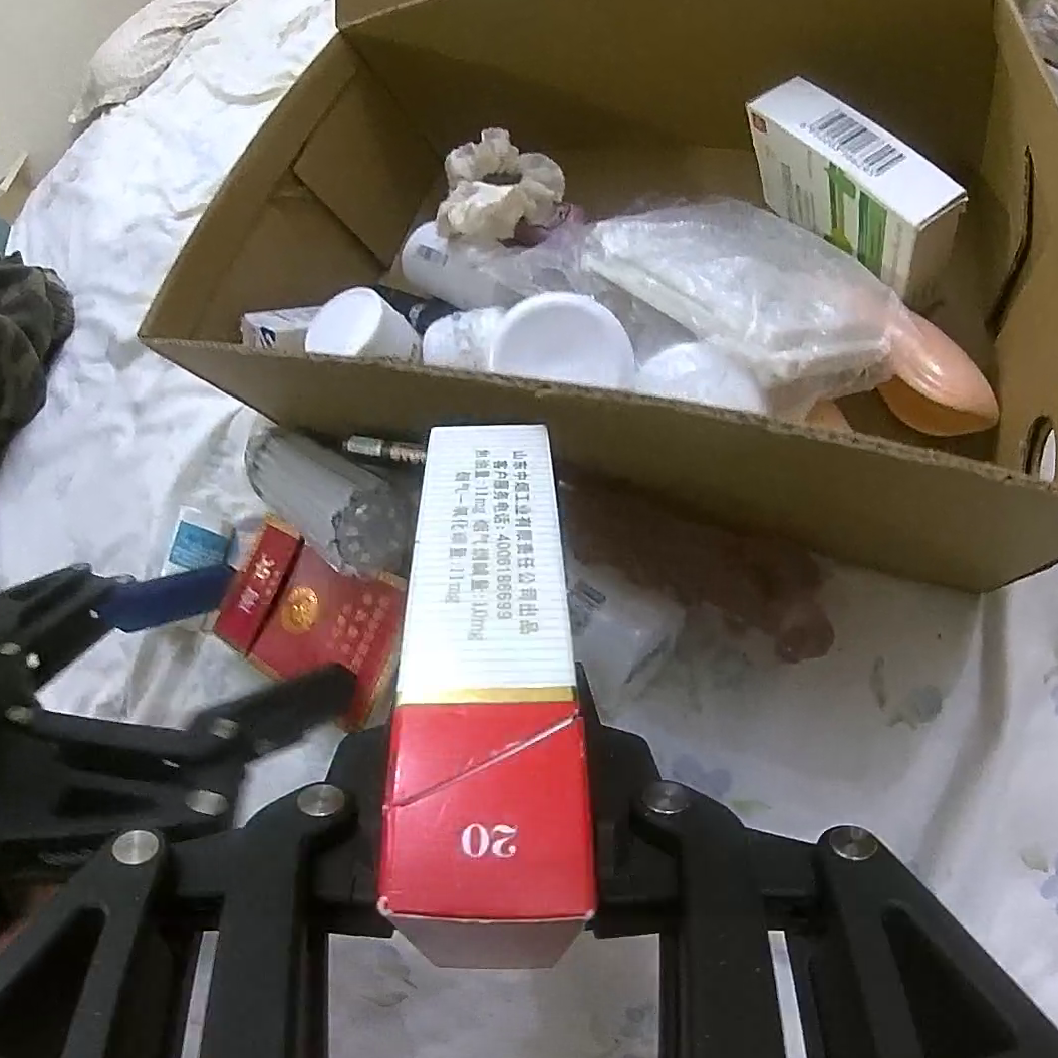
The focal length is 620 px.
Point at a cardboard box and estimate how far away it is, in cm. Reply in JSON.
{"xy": [489, 879], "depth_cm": 6.2}
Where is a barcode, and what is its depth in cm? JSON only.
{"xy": [840, 133], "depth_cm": 14.6}
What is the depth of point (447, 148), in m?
0.290
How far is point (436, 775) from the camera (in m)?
0.072
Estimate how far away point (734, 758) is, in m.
0.159
